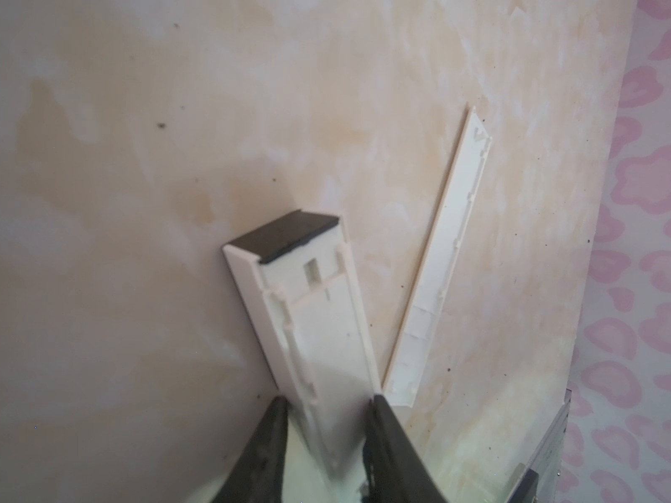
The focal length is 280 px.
The z-distance from the camera to the point at (568,67) is 251 mm.
Between the point at (475,281) and the point at (541,293), the one more in the foreground is the point at (475,281).
The range from the camera to the white remote control at (317,312) is 74 mm.
The camera sees the point at (462,117) at a depth of 150 mm.
The point at (127,465) appears at a camera distance of 71 mm.
Along the camera's viewing axis, the point at (180,291) is 73 mm out.
The point at (541,161) has a depth from the camera of 241 mm.
